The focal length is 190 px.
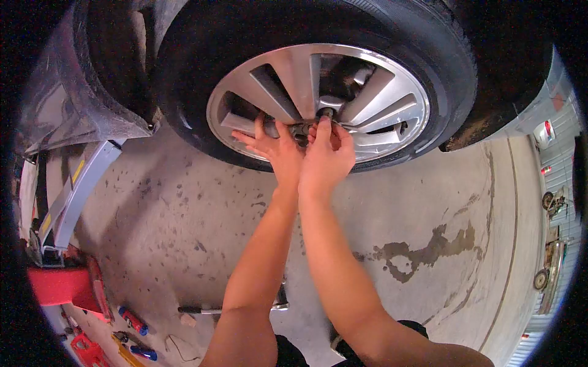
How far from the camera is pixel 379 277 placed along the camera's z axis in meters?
0.664

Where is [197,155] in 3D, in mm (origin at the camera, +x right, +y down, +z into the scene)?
(-413, -96, 676)

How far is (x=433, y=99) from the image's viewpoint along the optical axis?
275mm

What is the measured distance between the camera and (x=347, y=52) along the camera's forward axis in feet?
0.569

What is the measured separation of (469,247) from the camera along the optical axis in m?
0.777

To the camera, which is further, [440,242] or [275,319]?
[440,242]

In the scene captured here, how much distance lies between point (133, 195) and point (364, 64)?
0.910 m

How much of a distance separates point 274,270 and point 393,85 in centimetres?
34.0

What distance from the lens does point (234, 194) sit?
2.183 feet

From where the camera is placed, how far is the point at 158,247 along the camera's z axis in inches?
21.72

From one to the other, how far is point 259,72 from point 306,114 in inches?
3.82

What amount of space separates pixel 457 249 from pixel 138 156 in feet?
5.669

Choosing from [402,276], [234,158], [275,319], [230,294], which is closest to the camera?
[230,294]

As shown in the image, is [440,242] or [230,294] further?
[440,242]

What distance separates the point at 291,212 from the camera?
13.47 inches

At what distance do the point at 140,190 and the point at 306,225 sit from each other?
74.9 cm

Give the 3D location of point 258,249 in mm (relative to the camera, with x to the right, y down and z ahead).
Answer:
(-72, 123, 310)

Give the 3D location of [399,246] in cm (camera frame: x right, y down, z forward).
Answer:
(43.7, 29.7, 71.2)

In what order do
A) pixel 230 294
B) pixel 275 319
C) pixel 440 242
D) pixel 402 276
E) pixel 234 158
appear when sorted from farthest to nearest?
1. pixel 440 242
2. pixel 402 276
3. pixel 275 319
4. pixel 234 158
5. pixel 230 294

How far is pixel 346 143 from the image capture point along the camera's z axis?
304 mm

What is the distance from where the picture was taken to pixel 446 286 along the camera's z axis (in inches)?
26.72

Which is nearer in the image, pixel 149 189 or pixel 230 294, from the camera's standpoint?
pixel 230 294

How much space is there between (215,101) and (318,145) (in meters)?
0.176
